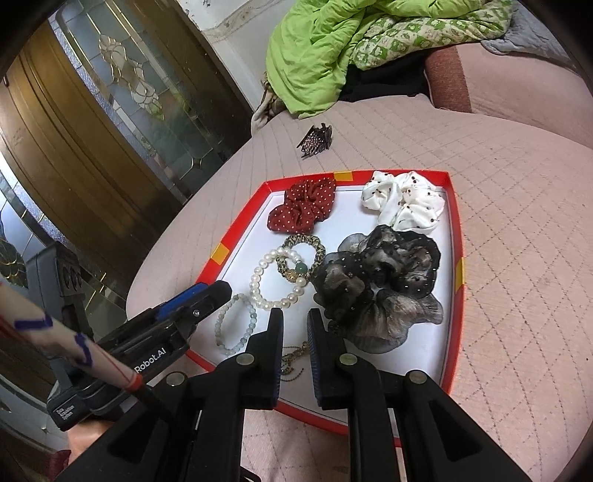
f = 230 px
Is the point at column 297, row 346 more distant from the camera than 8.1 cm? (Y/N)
Y.
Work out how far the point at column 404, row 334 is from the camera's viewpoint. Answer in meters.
The point at column 404, row 334 sits about 0.13 m away.
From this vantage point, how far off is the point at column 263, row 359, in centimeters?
I'd estimate 8 cm.
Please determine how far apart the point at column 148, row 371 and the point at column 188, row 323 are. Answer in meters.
About 0.04 m.
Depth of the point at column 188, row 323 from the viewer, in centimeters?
13 cm or so.
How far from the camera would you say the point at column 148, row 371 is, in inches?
4 in, roughly.
